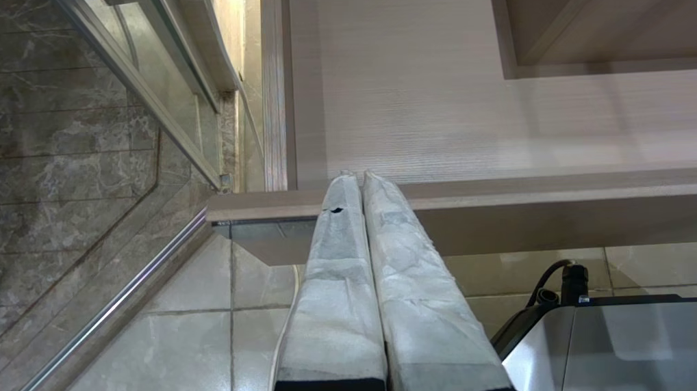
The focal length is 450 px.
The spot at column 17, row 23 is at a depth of 29.8 in.
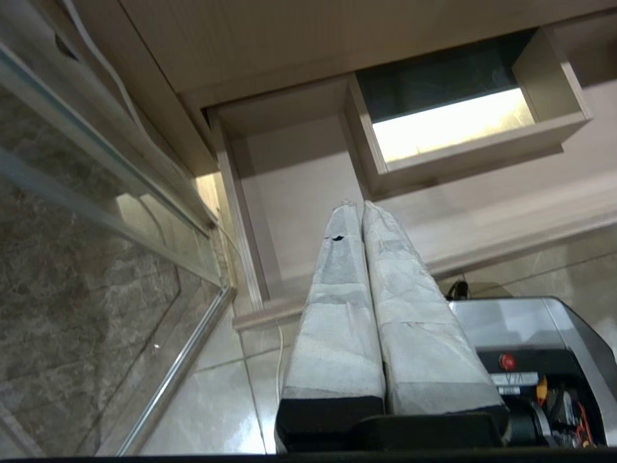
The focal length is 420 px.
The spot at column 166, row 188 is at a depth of 30.3 in.
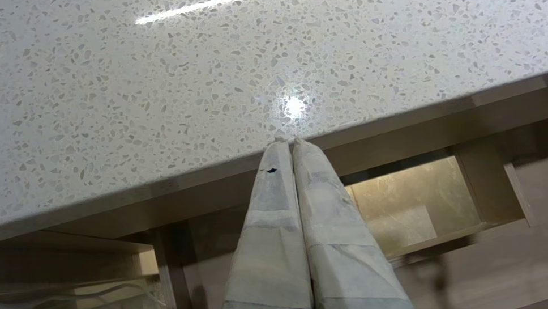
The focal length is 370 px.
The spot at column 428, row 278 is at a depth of 30.1 in.
